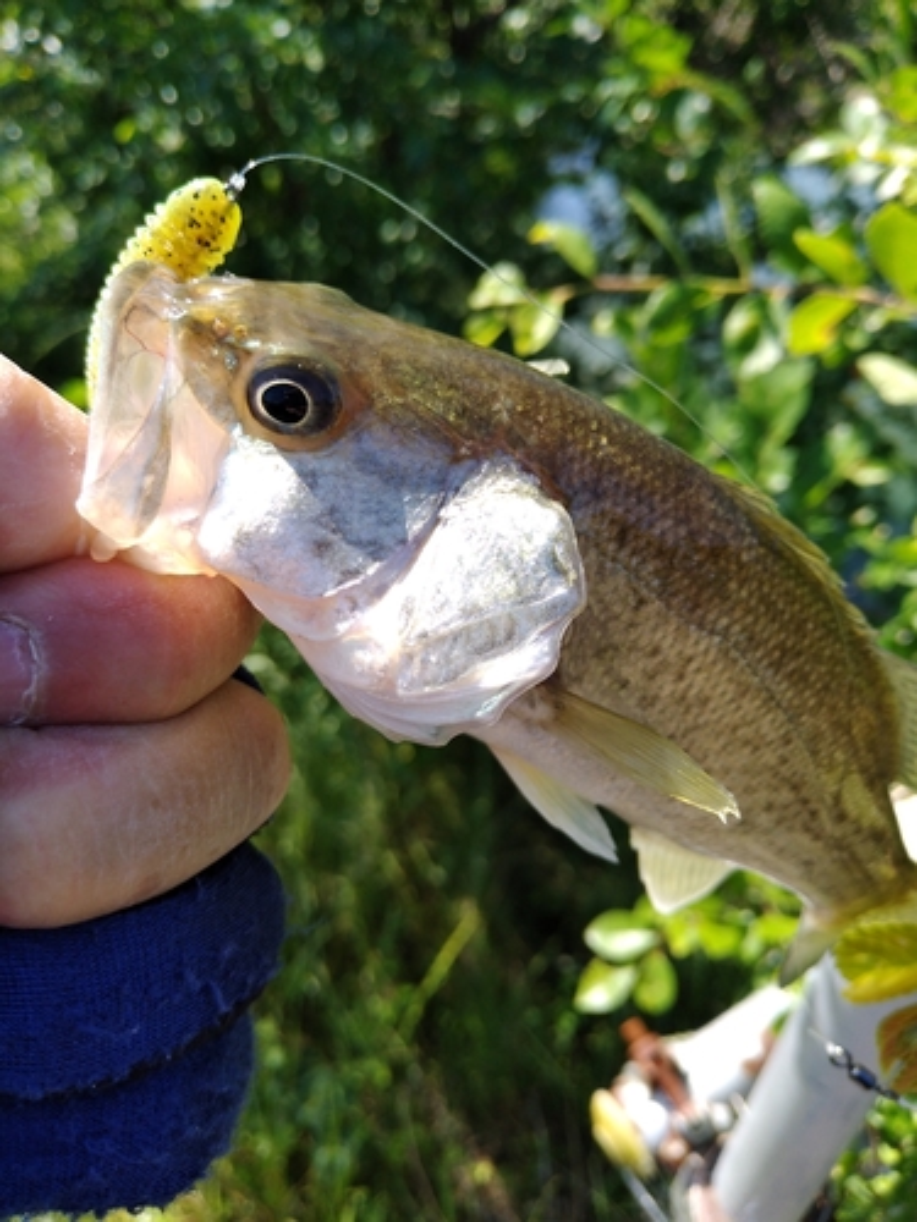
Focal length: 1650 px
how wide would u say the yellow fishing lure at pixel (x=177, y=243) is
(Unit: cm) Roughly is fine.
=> 1
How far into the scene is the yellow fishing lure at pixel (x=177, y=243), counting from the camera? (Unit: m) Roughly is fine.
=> 0.19
